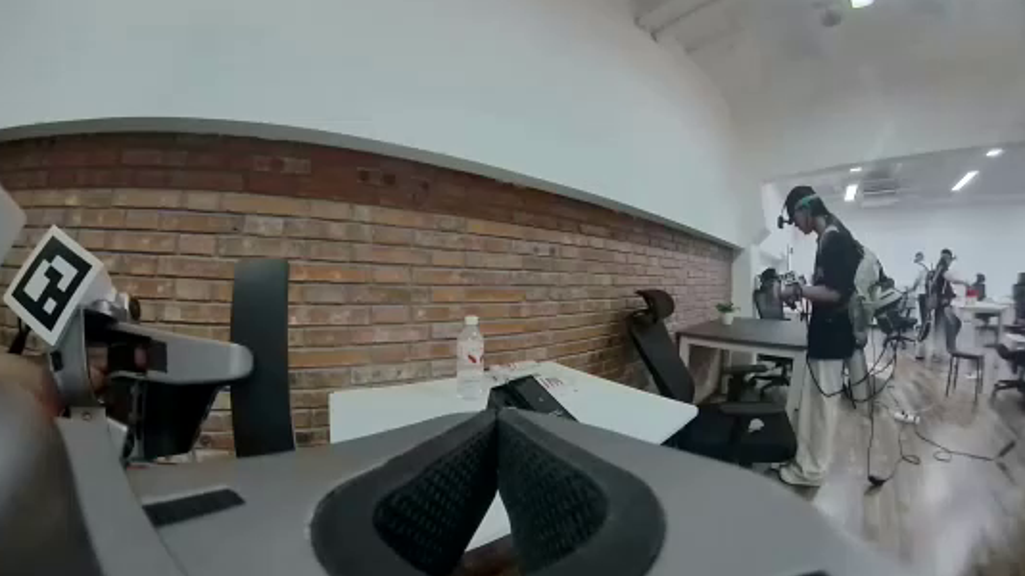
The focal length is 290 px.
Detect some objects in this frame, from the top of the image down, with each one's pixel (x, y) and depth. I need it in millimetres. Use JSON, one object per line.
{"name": "clear plastic bottle", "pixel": [471, 340], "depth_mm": 745}
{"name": "black office chair", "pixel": [720, 432], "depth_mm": 997}

